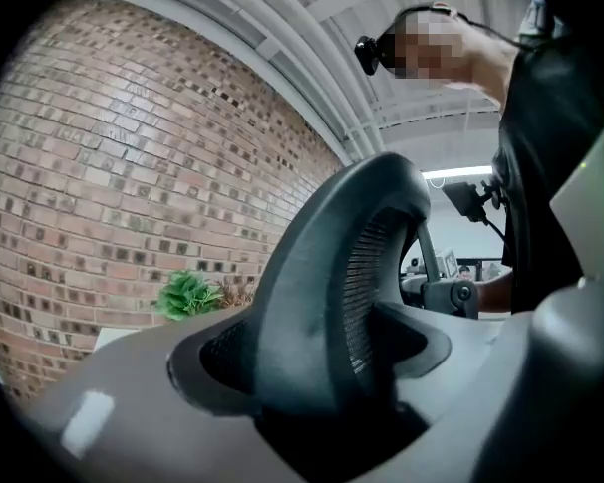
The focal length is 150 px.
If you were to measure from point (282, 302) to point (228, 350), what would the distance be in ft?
0.137

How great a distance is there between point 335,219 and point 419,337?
0.070 meters

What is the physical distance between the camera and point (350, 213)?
0.225ft

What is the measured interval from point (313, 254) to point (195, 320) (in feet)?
0.251

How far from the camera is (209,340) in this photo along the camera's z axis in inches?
2.18

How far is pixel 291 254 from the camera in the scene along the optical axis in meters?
0.062

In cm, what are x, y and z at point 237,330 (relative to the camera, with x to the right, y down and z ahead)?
(-3.3, 4.6, 6.7)

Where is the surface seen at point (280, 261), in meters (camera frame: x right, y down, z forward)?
(-0.009, 0.008, 0.063)

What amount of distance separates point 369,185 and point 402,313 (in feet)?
0.243

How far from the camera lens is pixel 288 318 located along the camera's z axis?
0.061 metres

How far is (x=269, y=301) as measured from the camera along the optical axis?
59 mm

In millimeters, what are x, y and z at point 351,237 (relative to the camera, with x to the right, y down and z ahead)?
(24, -2, 70)

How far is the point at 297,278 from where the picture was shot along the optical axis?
6.3 centimetres

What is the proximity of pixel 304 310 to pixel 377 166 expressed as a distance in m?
0.083

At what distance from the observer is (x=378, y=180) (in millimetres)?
74

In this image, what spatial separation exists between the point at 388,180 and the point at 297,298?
0.081 m

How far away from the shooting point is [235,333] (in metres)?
0.066

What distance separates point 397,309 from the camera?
78mm
